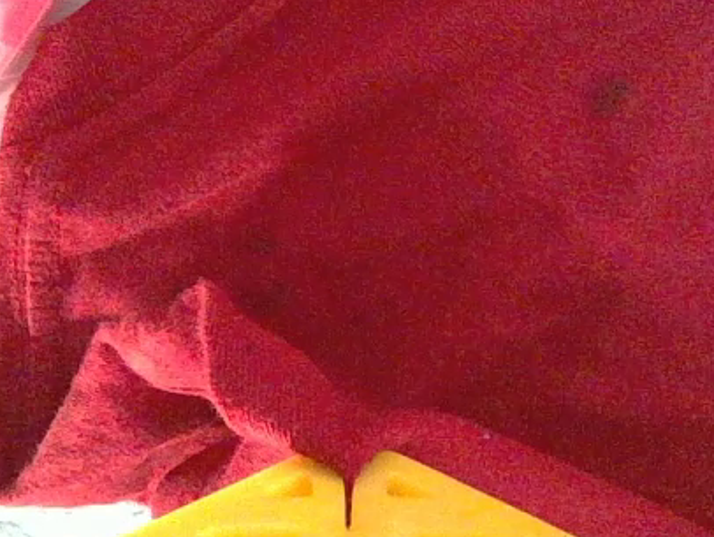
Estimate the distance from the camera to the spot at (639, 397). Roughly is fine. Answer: roughly 19 cm
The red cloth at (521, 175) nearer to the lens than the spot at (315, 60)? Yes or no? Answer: no
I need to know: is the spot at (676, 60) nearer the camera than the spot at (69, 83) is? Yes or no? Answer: no
